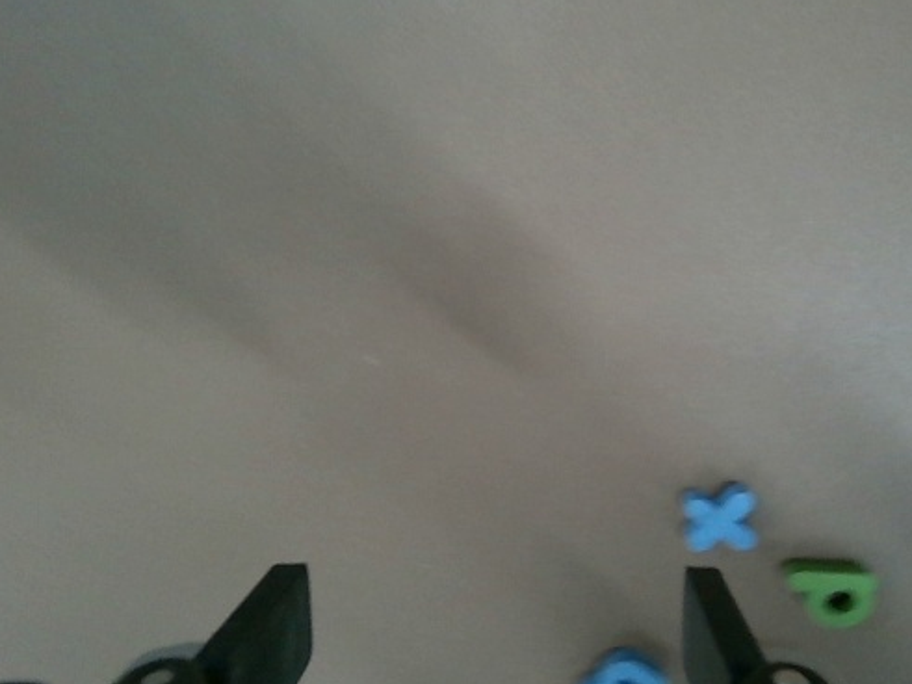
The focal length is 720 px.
For the small blue X-shaped foam letter at pixel (717, 515), what's the left/right correction for the gripper?
A) left: 8cm B) right: 8cm
B
How much farther forward along the gripper's axis is the small blue X-shaped foam letter at pixel (717, 515) than the fingertips?
A) 5cm B) 10cm C) 21cm
B
